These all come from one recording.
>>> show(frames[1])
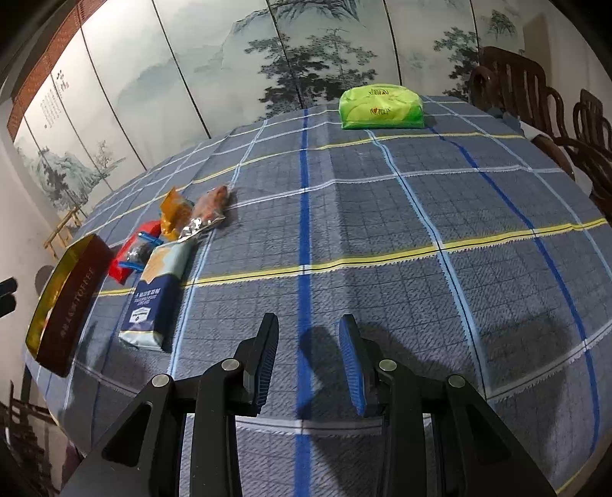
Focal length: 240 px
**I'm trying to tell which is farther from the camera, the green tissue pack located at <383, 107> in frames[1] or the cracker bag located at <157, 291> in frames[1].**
green tissue pack

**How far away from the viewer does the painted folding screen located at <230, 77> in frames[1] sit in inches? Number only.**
30.7

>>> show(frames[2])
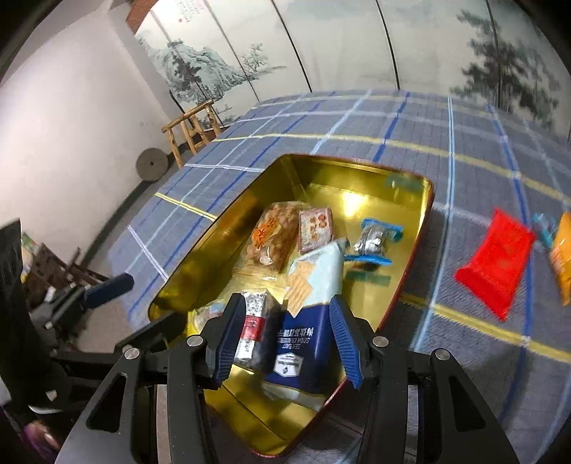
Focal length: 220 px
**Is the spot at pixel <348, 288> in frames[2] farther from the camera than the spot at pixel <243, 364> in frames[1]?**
yep

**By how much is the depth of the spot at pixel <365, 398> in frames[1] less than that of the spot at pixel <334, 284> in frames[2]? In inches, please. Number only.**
3.2

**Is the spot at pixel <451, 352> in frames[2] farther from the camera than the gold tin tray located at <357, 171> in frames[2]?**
nope

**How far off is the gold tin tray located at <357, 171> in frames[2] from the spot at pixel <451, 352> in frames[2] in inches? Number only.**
7.3

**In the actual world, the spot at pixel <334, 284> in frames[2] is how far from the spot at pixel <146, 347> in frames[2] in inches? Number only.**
5.1

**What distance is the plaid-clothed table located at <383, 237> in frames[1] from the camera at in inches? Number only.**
6.9

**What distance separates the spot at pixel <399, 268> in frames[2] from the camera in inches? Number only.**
6.7

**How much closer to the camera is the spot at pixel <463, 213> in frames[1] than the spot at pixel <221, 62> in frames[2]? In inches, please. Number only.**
37.5

